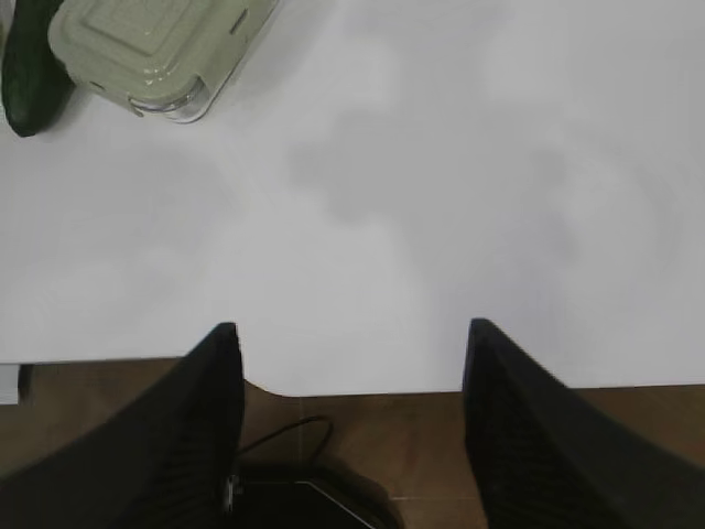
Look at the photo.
> How far off is pixel (381,104) from whoever took this picture?
Options: 35 cm | 18 cm
35 cm
> Is pixel (487,496) further back in the scene than pixel (684,441)?
Options: Yes | No
No
> Pixel (310,440): less than 190 cm from camera?
Options: No | Yes
Yes
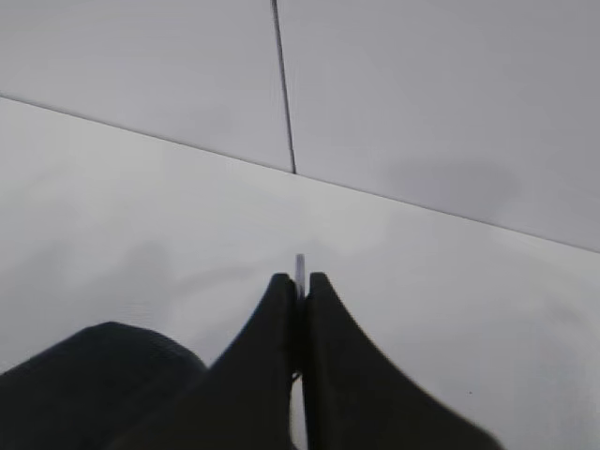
> How far off is pixel (182,311) from whoever took this picture?
Options: 17 cm | 8 cm | 4 cm | 36 cm
36 cm
> Is pixel (291,264) further back in the scene than pixel (554,345)?
Options: Yes | No
Yes
> Pixel (320,430): less than 5 cm from camera?
Options: No | Yes
No
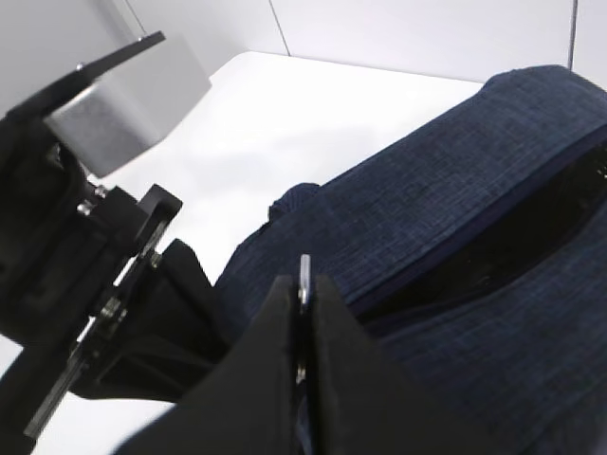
> How far off is pixel (162,16) from whoever took this picture?
Options: 272 cm | 460 cm | 95 cm | 161 cm
95 cm
> Is pixel (173,419) further back in the scene than pixel (575,27)?
Options: Yes | No
No
> Pixel (215,51): less than 50 cm from camera?
Options: Yes | No
No
